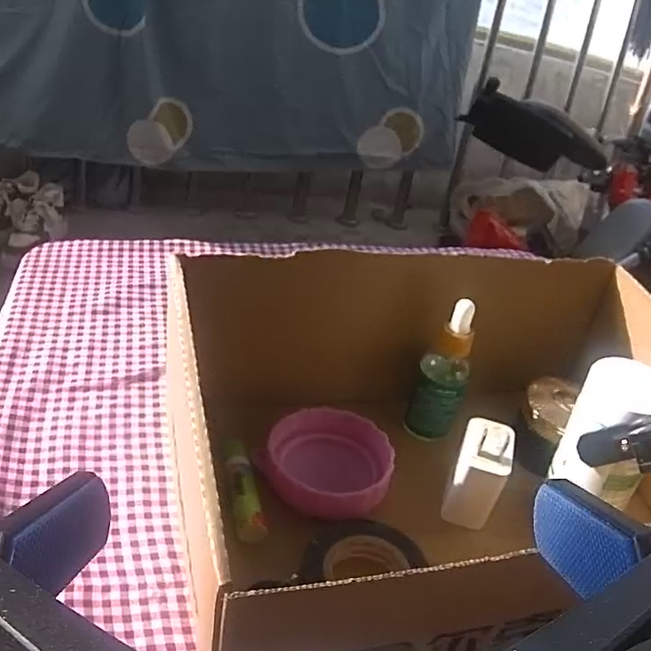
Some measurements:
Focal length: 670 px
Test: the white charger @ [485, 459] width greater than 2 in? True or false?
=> False
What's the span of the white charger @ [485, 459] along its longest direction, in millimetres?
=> 60 mm
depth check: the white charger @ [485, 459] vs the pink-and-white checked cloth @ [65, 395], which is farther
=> The pink-and-white checked cloth
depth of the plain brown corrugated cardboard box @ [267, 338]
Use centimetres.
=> 37.7 cm
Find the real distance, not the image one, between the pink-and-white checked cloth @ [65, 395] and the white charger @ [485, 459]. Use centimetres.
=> 25.0 cm
